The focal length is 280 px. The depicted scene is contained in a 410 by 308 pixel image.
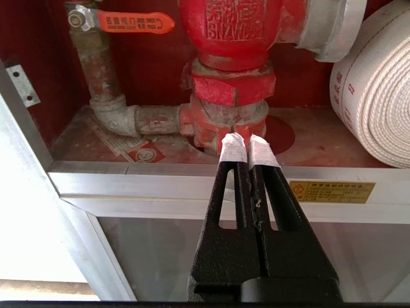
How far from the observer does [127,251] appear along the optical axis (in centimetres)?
42.4

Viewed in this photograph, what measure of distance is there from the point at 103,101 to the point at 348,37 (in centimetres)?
27.3

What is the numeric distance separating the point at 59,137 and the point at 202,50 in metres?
0.24

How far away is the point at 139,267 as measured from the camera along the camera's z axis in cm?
45.7

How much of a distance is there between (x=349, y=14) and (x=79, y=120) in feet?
1.21

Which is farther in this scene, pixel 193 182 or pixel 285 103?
pixel 285 103

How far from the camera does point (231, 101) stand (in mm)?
290

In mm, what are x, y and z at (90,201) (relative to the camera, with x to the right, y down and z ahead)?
(-140, 59, 348)

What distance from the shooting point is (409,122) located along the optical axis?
0.28 metres

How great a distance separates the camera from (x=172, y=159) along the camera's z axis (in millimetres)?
346

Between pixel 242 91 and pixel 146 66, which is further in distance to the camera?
pixel 146 66

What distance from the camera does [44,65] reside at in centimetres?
34.3

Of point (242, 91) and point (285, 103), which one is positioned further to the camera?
point (285, 103)

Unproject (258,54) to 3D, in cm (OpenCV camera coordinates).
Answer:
(5.2, -9.7, 26.6)

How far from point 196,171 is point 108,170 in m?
0.10

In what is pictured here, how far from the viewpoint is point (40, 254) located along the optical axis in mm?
898

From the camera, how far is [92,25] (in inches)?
10.72
